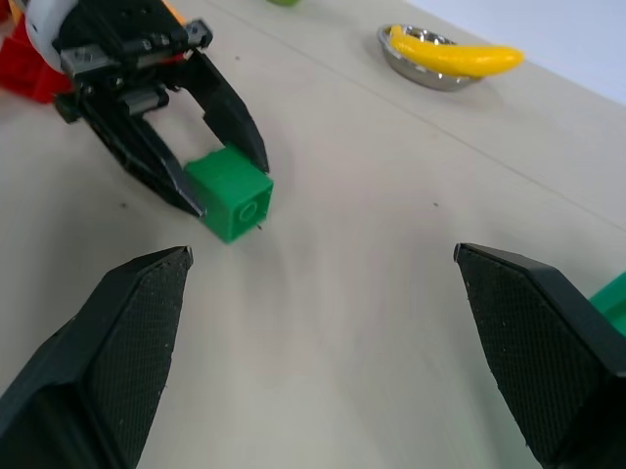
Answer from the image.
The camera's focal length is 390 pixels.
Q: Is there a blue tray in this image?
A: no
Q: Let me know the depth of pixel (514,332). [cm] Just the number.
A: 7.7
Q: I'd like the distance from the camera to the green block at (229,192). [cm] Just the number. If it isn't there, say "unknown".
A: 19.9
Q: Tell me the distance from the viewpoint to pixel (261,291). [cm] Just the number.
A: 20.1
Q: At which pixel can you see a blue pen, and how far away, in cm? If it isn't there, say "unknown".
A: unknown
